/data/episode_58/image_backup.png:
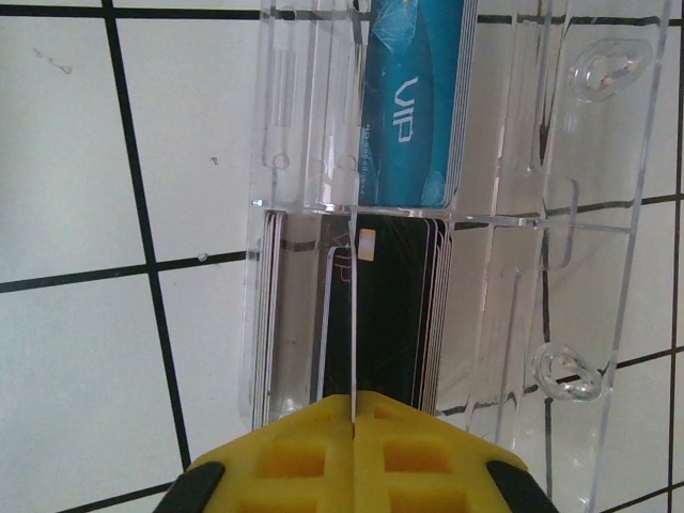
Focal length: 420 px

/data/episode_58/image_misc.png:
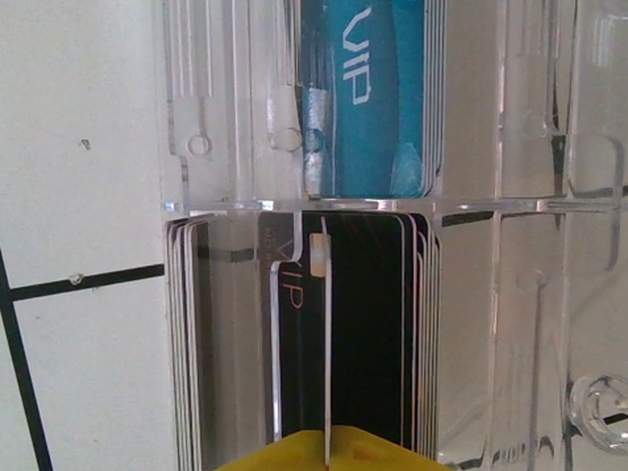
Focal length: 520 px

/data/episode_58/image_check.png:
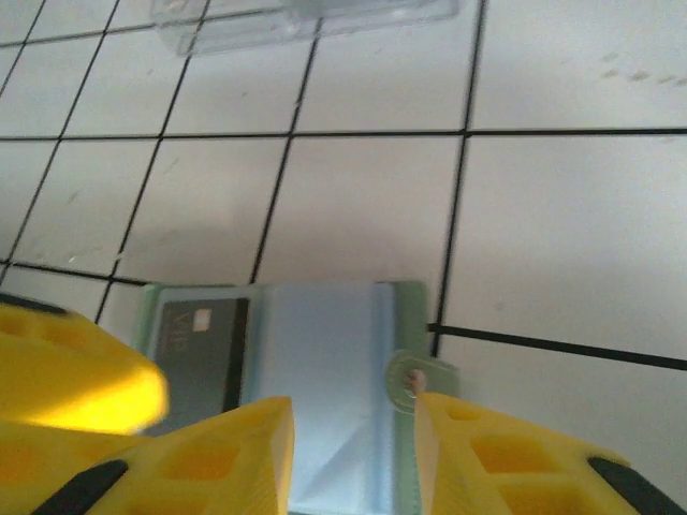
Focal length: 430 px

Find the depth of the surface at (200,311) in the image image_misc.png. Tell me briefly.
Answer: 16.6 cm, roughly.
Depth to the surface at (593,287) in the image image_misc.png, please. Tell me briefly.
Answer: Depth: 21.4 cm.
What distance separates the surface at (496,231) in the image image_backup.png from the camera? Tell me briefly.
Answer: 22.2 cm.
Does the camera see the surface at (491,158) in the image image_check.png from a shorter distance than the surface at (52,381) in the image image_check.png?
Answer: nope
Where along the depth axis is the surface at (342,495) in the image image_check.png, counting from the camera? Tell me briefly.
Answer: Approximately 16.8 cm.
